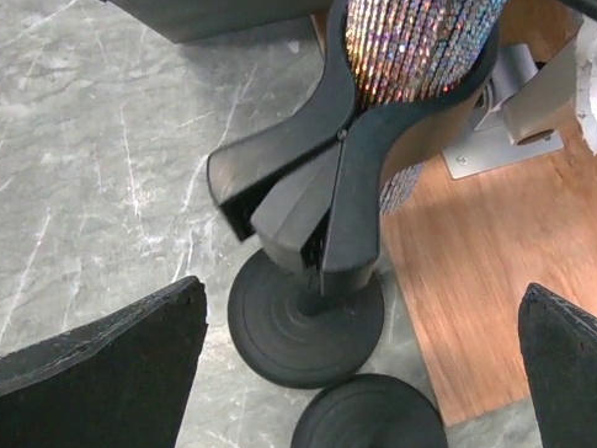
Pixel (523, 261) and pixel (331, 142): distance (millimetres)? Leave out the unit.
299
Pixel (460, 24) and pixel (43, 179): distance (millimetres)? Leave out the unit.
379
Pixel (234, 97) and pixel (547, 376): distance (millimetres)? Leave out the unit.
363
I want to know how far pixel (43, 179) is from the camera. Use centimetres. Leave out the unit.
42.2
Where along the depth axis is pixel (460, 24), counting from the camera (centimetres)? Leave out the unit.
11.3
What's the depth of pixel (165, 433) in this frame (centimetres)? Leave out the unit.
12.8
